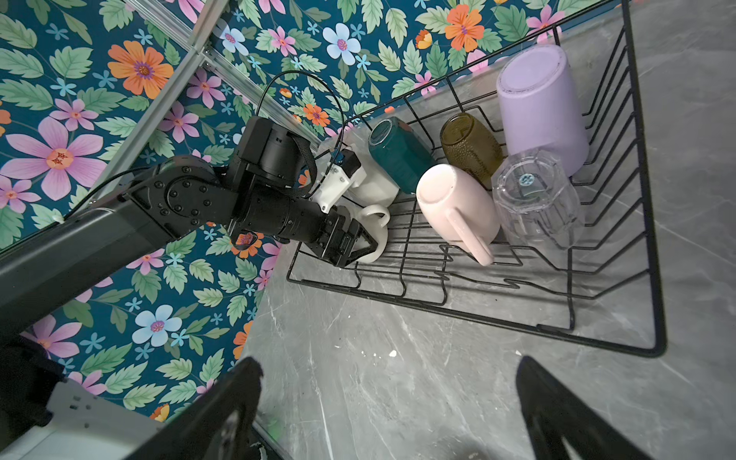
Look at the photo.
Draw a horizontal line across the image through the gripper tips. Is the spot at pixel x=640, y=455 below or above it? In the image, the spot at pixel x=640, y=455 is below the gripper tips.
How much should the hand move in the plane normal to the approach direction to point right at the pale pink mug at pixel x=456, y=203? You'd move 80 millimetres right and 22 millimetres down.
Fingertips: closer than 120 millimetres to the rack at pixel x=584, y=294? No.
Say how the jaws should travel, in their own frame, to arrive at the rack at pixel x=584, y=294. Go 215 millimetres right, 102 millimetres down and 151 millimetres forward.
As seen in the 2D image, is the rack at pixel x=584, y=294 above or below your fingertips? In the 2D image, the rack at pixel x=584, y=294 is above the fingertips.
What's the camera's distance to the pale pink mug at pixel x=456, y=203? Approximately 281 millimetres.
